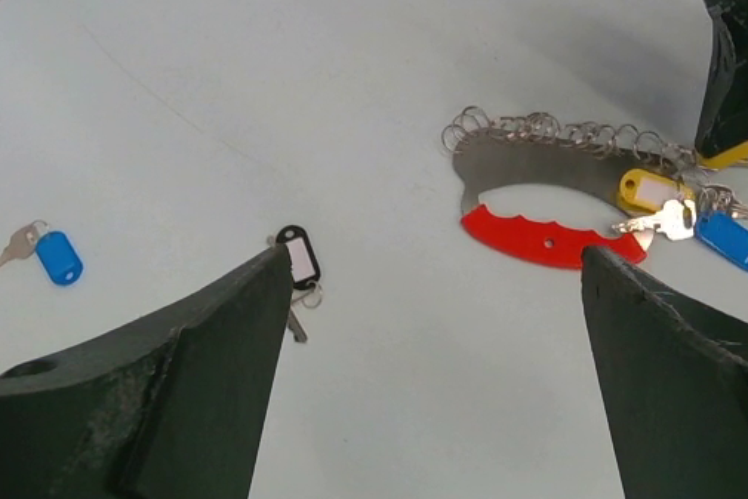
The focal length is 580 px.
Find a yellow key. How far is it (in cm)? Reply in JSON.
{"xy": [645, 190], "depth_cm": 36.8}
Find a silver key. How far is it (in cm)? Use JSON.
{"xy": [674, 222], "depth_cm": 36.3}
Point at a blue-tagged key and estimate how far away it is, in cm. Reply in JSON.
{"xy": [720, 231], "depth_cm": 35.5}
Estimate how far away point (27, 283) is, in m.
0.409
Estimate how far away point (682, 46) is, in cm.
41.9
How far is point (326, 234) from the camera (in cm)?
39.5
